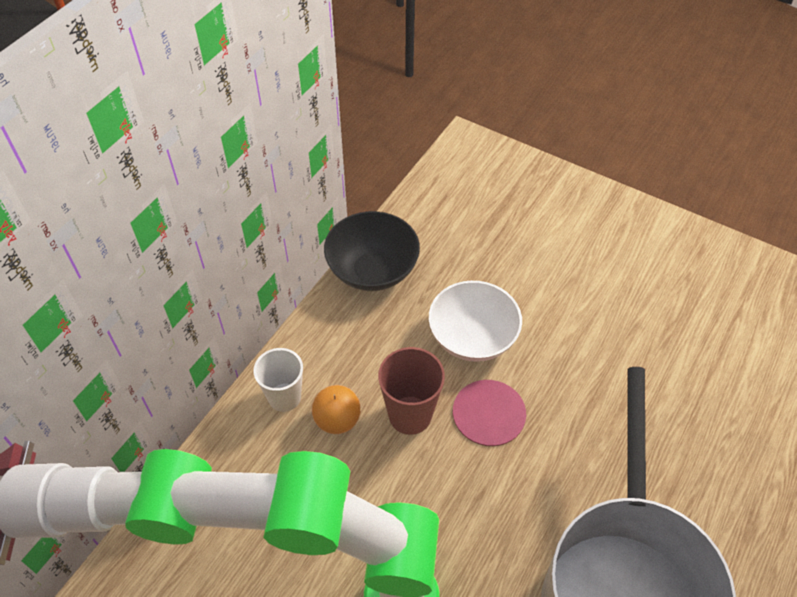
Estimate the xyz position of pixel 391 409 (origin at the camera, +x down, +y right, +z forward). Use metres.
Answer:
(0.146, -0.009, 1.084)

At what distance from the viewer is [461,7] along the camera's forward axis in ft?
9.61

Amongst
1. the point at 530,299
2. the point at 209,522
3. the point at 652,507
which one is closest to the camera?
the point at 209,522

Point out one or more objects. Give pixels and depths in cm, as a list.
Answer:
- cup [280, 375]: 117.0 cm

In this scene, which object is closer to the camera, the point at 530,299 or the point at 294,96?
the point at 530,299

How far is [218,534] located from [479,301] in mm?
501

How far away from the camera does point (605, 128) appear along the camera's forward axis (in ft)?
8.44

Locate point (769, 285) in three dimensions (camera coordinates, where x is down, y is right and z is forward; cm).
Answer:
(-2.0, 58.1, 129.4)

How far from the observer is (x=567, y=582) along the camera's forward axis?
1.02 m

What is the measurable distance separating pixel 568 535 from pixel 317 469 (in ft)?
1.21

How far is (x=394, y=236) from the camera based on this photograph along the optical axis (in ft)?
4.33

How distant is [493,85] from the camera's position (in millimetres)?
2689

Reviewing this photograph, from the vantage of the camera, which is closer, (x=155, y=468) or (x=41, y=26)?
(x=155, y=468)

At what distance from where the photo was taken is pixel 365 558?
31.83 inches

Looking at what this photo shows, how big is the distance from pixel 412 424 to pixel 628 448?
28.1cm

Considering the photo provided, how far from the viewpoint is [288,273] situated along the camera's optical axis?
183.2cm

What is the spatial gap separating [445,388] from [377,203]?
127.5 cm

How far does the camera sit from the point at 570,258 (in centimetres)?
132.5
